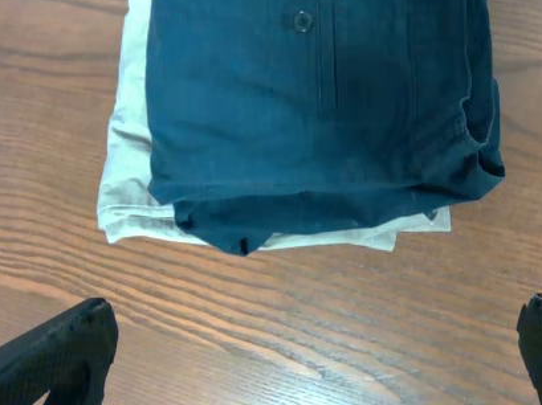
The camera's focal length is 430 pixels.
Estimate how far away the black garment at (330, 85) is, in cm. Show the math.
Actual span ≈ 23.8 cm
Opposite edges: (147, 93), (493, 79)
Apparent span = √((493 − 147)² + (93 − 79)²) = 346 px
Depth = focal length × actual span / apparent span = 430 × 23.8 / 346 = 29.6 cm
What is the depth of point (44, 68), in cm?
42.2
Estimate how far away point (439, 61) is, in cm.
28.6
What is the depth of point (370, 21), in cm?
29.5
